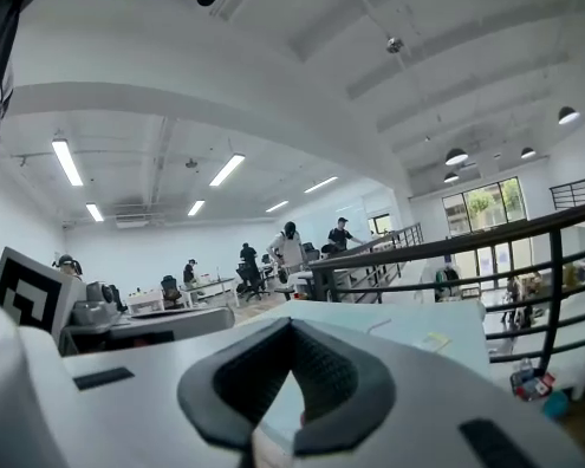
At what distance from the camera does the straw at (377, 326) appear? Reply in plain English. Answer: The z-distance from the camera to the straw at (377, 326) is 0.71 metres.
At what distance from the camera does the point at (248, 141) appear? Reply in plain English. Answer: The z-distance from the camera to the point at (248, 141) is 3.59 metres.
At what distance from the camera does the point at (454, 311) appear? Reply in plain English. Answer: The z-distance from the camera to the point at (454, 311) is 0.58 metres.
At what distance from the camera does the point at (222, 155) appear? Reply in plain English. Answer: The z-distance from the camera to the point at (222, 155) is 3.86 metres.
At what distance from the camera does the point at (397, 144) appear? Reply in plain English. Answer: The z-distance from the camera to the point at (397, 144) is 4.59 metres.
